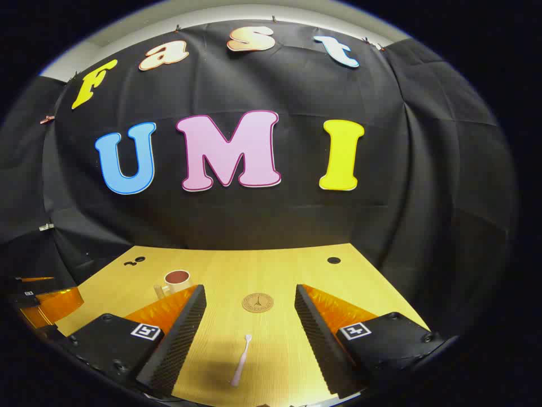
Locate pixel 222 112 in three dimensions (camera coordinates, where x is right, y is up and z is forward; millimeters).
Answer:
(-155, 355, 539)

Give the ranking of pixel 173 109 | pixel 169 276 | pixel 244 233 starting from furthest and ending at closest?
pixel 244 233 → pixel 173 109 → pixel 169 276

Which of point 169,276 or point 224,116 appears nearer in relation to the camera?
point 169,276

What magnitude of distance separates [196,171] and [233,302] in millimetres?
503

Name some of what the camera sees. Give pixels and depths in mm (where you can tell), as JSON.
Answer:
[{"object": "cup", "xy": [175, 281]}, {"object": "round brown coaster", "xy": [257, 302], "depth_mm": 433}, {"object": "pale toothbrush", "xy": [238, 372]}]

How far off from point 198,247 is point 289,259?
40.6cm

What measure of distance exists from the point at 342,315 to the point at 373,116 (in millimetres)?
792

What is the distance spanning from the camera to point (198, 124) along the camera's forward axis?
0.539 m

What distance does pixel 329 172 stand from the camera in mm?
658

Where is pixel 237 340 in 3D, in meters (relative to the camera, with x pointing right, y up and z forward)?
(-0.057, -0.341, 0.288)

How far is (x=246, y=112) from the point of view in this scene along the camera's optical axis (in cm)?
55.1

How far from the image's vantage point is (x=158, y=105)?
486mm

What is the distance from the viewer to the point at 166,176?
59.7 cm

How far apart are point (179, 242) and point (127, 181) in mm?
386

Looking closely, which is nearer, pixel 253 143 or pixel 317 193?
pixel 253 143

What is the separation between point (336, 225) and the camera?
29.54 inches

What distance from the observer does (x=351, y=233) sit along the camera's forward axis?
774 millimetres

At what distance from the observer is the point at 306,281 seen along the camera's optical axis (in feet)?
1.741
